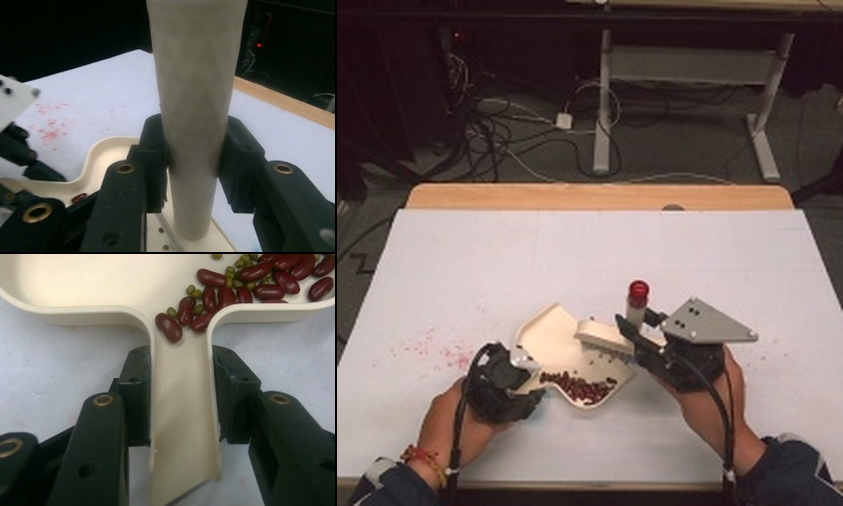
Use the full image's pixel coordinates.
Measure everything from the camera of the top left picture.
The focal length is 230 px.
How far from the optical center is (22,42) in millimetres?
910

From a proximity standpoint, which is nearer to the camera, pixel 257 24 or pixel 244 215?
pixel 244 215

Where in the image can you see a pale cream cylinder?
(194,105)

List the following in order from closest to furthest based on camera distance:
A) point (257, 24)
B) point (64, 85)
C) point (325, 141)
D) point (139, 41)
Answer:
point (325, 141)
point (64, 85)
point (139, 41)
point (257, 24)

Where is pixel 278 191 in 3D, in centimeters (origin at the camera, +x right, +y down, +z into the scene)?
(3.0, 1.8, 6.0)

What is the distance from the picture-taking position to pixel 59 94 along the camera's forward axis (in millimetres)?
416

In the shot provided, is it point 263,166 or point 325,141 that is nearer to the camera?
point 263,166

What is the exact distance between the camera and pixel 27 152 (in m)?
0.224

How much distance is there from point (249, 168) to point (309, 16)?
1073mm

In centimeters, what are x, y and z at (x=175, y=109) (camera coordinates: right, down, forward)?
(0.3, -0.5, 7.2)

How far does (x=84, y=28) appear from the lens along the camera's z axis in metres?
1.093

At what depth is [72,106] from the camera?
1.266 feet

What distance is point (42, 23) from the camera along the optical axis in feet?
3.083

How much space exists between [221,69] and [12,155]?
226mm

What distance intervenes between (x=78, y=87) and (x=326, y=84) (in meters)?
1.630

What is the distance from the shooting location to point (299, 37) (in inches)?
61.87

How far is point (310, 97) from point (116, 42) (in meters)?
1.380

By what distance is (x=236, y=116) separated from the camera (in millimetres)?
384
